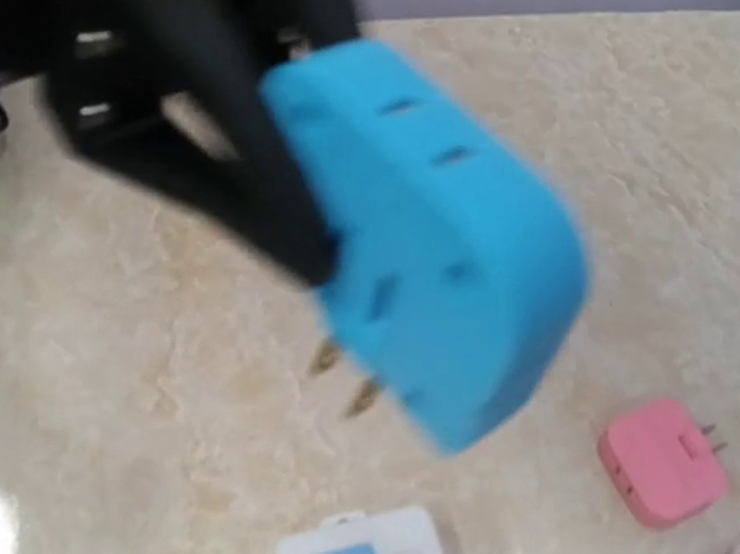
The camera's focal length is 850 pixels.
gripper aperture needed for the blue plug near (452, 298)? Answer in cm. Answer in JSON.
Answer:
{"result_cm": 6.7}
